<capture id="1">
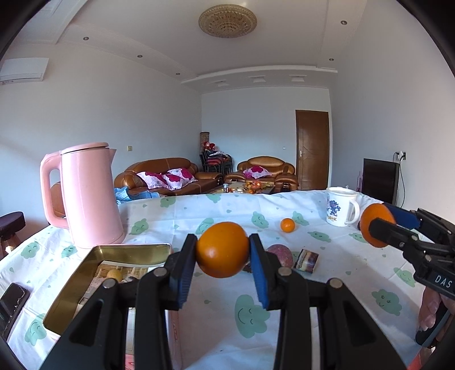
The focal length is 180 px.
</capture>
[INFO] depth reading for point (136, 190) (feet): 7
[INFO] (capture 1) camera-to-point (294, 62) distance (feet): 9
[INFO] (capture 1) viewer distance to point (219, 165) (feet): 14
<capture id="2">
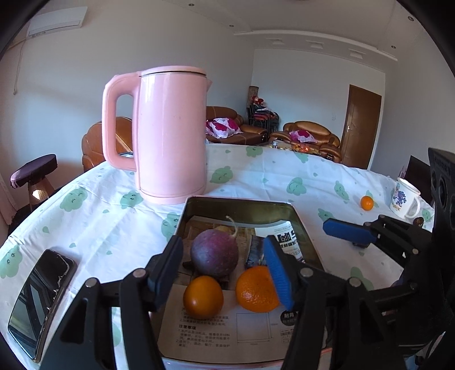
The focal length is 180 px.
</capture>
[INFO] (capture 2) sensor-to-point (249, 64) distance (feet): 12
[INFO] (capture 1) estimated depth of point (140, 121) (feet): 9
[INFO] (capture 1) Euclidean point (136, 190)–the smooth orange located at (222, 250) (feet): 8
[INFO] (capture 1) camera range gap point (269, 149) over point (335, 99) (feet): 4
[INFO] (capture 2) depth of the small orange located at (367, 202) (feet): 1
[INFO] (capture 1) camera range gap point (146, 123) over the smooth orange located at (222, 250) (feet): 9
